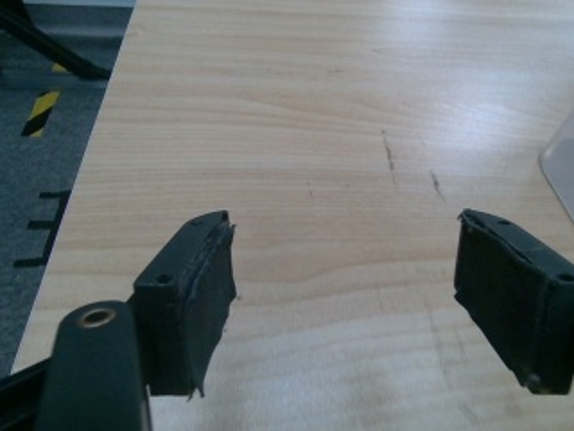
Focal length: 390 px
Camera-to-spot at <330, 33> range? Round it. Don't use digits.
twenty-seven centimetres

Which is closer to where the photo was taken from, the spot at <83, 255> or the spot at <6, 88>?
the spot at <83, 255>

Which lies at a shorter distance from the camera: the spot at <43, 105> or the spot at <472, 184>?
the spot at <472, 184>

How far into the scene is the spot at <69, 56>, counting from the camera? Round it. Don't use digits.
one hundred ten centimetres

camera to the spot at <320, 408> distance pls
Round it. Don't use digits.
thirteen centimetres

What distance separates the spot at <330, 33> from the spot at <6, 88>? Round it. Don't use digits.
one hundred twenty centimetres

